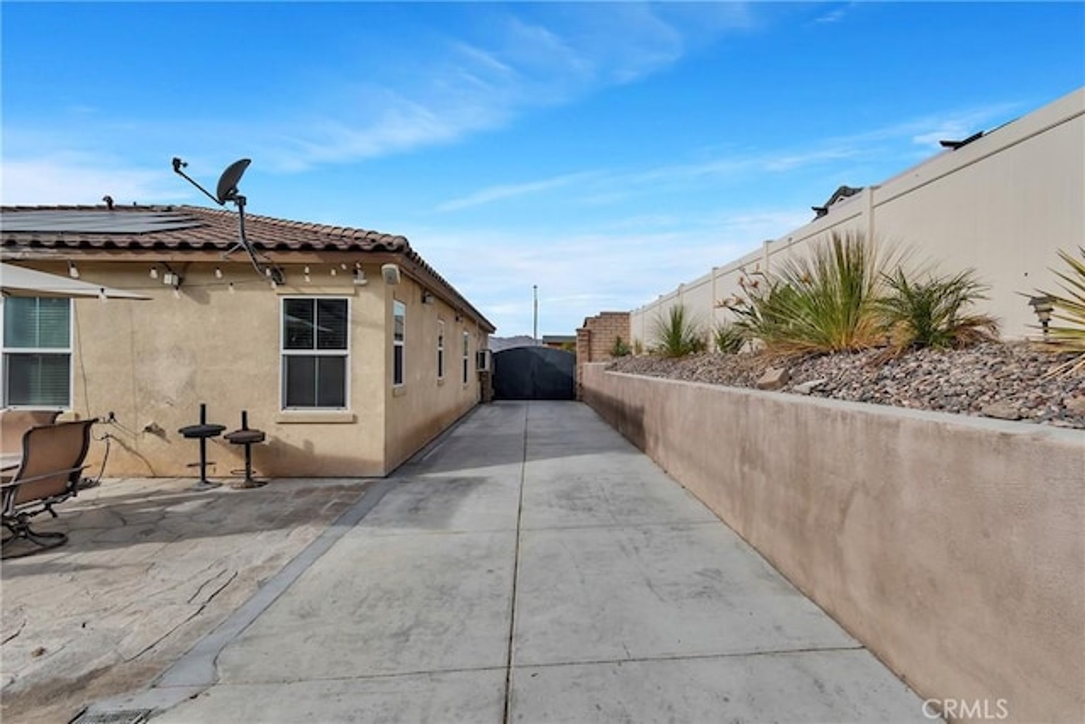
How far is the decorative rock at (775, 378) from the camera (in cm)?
560.2
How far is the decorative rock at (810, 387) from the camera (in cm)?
478.1
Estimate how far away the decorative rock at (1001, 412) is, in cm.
276.5
